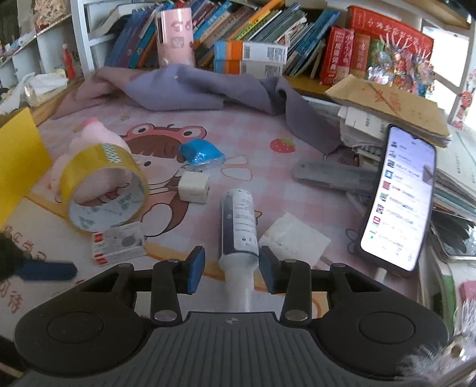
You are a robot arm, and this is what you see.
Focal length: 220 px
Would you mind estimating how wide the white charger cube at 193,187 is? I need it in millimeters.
Around 32 millimeters.
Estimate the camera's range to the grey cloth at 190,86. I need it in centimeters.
Around 37.4 centimeters.
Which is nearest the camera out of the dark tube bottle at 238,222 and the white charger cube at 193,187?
The dark tube bottle.
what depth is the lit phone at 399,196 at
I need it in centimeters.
Around 17.8 centimeters.
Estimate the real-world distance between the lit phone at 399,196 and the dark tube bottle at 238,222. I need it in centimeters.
Around 16.6 centimeters.
